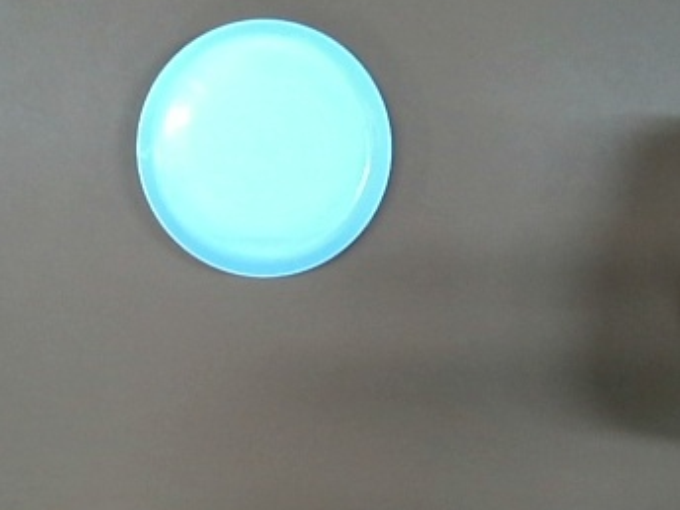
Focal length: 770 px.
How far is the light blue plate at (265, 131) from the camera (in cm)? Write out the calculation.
True span ~ 18.4 cm
Opposite edges: (263, 20), (263, 275)
Span in pixels = 275 - 20 = 255 px
Distance from the camera = focal length * true span / span in pixels = 770 * 18.4 / 255 = 55.6 cm
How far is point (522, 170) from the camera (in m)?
0.589
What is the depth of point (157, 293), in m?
0.588
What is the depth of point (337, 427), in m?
0.613
